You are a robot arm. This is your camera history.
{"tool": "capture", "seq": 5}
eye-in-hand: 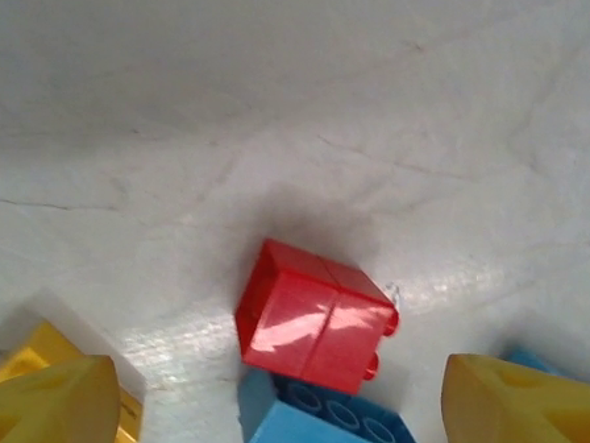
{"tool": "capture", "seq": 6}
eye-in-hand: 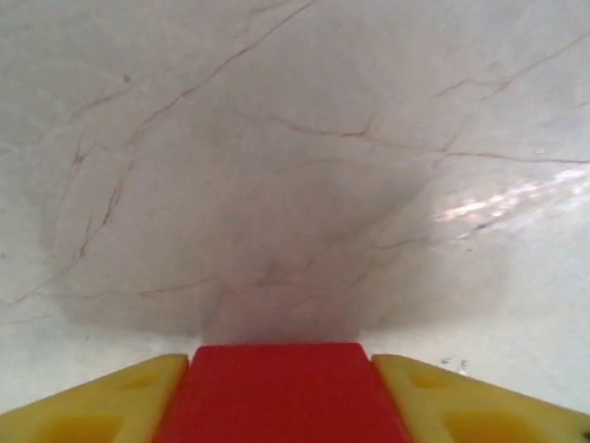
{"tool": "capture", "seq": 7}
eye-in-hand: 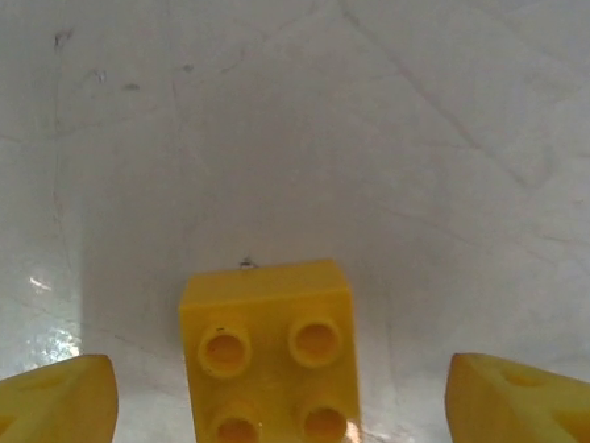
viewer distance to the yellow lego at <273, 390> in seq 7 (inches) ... 3.8
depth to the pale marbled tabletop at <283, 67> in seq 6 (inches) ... 3.3
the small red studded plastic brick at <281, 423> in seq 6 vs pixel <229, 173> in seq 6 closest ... small red studded plastic brick at <281, 423> in seq 6
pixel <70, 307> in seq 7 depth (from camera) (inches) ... 4.4
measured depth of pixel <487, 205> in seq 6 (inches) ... 3.7
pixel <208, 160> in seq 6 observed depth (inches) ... 3.5
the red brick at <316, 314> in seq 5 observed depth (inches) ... 6.1
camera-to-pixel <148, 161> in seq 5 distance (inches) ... 6.5
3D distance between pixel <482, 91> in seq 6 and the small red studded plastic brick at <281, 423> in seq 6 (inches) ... 2.4
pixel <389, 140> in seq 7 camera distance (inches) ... 4.3
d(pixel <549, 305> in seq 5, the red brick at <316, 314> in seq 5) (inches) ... 4.3
